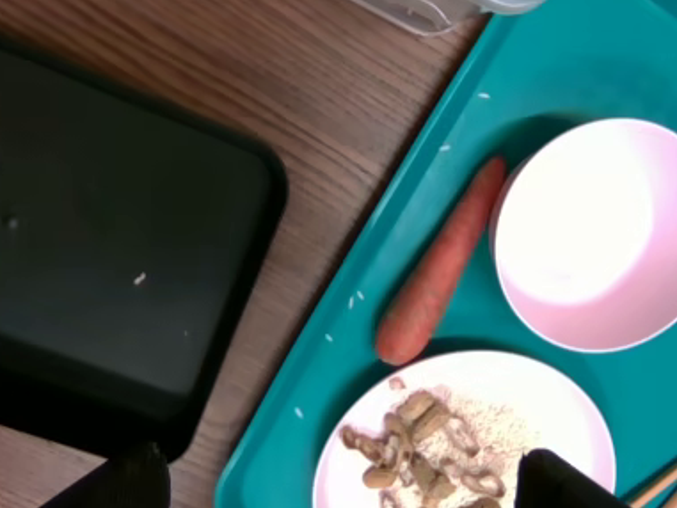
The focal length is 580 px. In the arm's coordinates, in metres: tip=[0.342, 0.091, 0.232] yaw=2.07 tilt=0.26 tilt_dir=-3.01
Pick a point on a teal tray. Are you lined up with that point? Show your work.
Teal tray: at (633, 47)
Spot straight below the gripper: (302, 238)
Error right in the picture ≈ 0.183 m
Error up in the picture ≈ 0.108 m
Picture right, in the arm's axes = (cos(yaw), sin(yaw)) = (cos(2.07), sin(2.07)) = (-0.479, 0.878)
Picture up, in the arm's axes = (-sin(yaw), cos(yaw)) = (-0.878, -0.479)
Move = error right × picture right + error up × picture up = 0.183 × (-0.479, 0.878) + 0.108 × (-0.878, -0.479) = (-0.182, 0.109) m
Target = tip + move = (0.342, 0.091) + (-0.182, 0.109) = (0.160, 0.200) m
Length of the move = √((-0.182)² + 0.109²) = 0.212 m
Lined up (within 0.02 m)? 0.212 ≥ 0.02, so no
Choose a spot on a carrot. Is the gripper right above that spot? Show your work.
Carrot: at (416, 311)
Spot straight below the gripper: (302, 238)
Error right in the picture ≈ 0.061 m
Error up in the picture ≈ -0.036 m
Picture right, in the arm's axes = (cos(yaw), sin(yaw)) = (cos(2.07), sin(2.07)) = (-0.479, 0.878)
Picture up, in the arm's axes = (-sin(yaw), cos(yaw)) = (-0.878, -0.479)
Move = error right × picture right + error up × picture up = 0.061 × (-0.479, 0.878) + (-0.036) × (-0.878, -0.479) = (0.002, 0.071) m
Target = tip + move = (0.342, 0.091) + (0.002, 0.071) = (0.344, 0.162) m
Length of the move = √(0.002² + 0.071²) = 0.071 m
Lined up (within 0.02 m)? 0.071 ≥ 0.02, so no
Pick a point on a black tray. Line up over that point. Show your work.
Black tray: at (29, 219)
Spot straight below the gripper: (302, 238)
Error right in the picture ≈ -0.148 m
Error up in the picture ≈ 0.012 m
Picture right, in the arm's axes = (cos(yaw), sin(yaw)) = (cos(2.07), sin(2.07)) = (-0.479, 0.878)
Picture up, in the arm's axes = (-sin(yaw), cos(yaw)) = (-0.878, -0.479)
Move = error right × picture right + error up × picture up = -0.148 × (-0.479, 0.878) + 0.012 × (-0.878, -0.479) = (0.060, -0.136) m
Target = tip + move = (0.342, 0.091) + (0.060, -0.136) = (0.402, -0.045) m
Length of the move = √(0.060² + (-0.136)²) = 0.149 m
Lined up before the move (within 0.02 m)? 0.149 ≥ 0.02, so no
